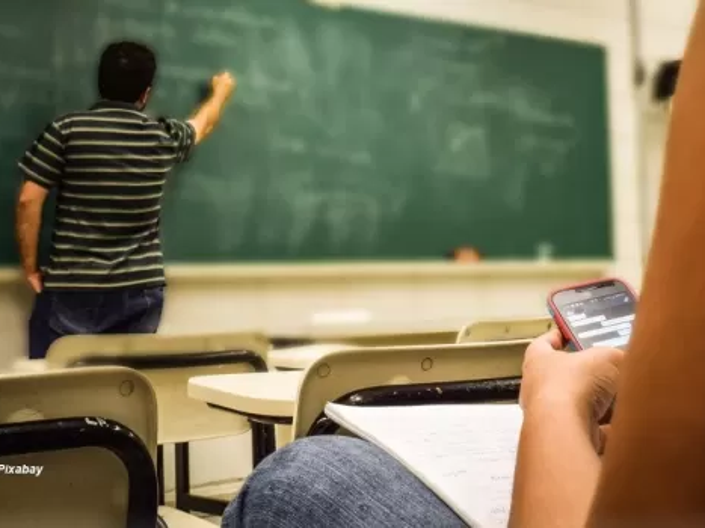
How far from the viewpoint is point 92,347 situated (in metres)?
2.03

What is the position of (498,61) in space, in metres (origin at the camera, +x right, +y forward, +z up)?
(0.74, 4.02, 1.02)

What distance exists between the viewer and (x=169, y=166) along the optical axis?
2966 mm

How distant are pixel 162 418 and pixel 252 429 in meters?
0.24

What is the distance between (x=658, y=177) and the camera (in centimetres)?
38

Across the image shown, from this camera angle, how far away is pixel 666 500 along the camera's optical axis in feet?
1.18

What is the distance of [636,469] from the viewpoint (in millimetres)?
366

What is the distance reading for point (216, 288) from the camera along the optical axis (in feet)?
10.9

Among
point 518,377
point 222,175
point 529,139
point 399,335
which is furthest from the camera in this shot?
point 529,139

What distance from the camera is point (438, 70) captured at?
383 cm

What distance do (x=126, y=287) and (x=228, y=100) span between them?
939 mm

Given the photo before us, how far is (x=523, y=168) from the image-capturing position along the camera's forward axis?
4.06 metres

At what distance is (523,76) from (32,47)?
7.67 ft

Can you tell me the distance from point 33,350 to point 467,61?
7.81 feet

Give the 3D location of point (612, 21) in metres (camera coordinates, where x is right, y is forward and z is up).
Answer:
(1.44, 4.41, 1.35)

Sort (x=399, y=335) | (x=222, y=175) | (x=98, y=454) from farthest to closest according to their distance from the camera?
(x=222, y=175), (x=399, y=335), (x=98, y=454)

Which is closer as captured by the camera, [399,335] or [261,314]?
[399,335]

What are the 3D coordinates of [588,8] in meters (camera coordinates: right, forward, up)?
(1.28, 4.32, 1.39)

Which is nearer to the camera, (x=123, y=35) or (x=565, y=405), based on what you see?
(x=565, y=405)

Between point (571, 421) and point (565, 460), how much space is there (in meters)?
0.04

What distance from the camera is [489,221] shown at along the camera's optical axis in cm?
395

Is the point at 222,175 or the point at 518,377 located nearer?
the point at 518,377

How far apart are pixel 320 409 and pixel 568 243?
3121mm
